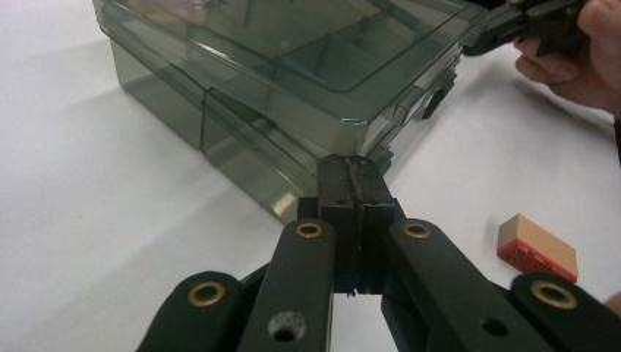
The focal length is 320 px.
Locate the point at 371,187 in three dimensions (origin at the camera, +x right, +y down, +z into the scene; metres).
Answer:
(0.016, 0.003, 0.085)

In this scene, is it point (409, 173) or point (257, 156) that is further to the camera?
point (409, 173)

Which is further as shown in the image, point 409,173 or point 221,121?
point 409,173

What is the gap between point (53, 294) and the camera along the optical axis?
10.5 cm

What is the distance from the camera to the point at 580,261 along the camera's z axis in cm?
19.5

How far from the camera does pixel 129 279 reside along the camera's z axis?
0.115 meters

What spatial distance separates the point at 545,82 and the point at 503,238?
205mm

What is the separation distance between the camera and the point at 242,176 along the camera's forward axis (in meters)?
0.145

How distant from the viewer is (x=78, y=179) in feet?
0.430

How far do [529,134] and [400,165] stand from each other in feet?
0.515

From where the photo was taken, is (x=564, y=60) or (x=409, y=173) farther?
(x=564, y=60)

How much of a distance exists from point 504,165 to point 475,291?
0.216 metres

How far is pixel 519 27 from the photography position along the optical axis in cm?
23.2

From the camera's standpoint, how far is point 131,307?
0.110 meters

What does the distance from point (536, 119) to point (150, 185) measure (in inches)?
12.99

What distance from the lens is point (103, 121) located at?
152mm

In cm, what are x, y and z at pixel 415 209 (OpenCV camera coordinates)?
(5.9, 1.9, 18.0)
